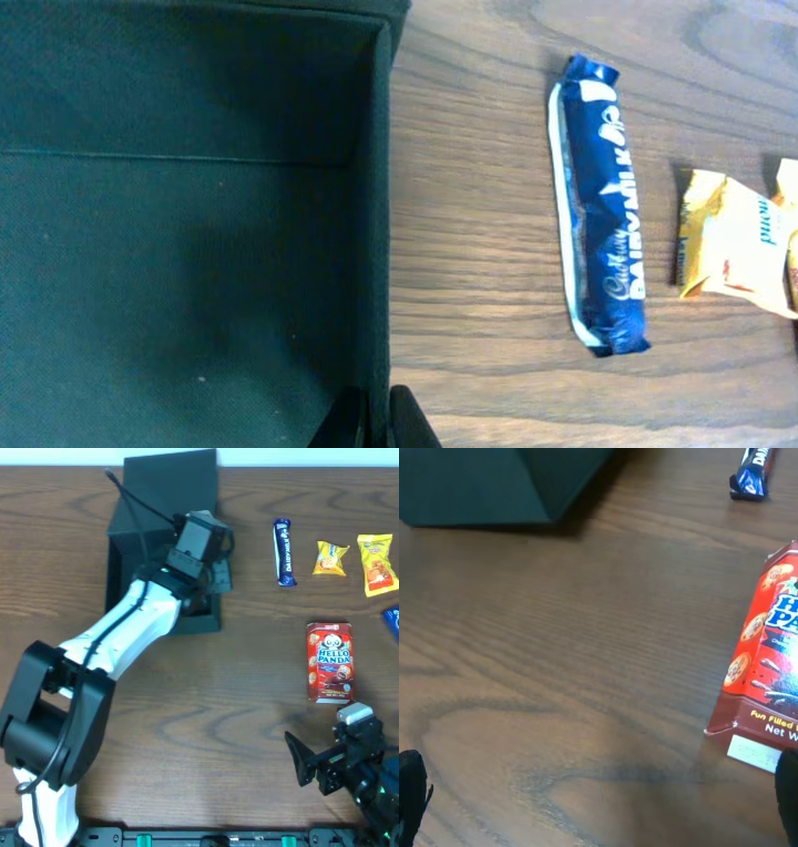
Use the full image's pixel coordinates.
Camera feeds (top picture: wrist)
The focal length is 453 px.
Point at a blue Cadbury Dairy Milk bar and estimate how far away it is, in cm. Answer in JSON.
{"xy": [597, 208], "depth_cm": 22.1}
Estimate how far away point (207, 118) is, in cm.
12.1
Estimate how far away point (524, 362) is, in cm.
21.2
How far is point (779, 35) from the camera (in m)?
0.321
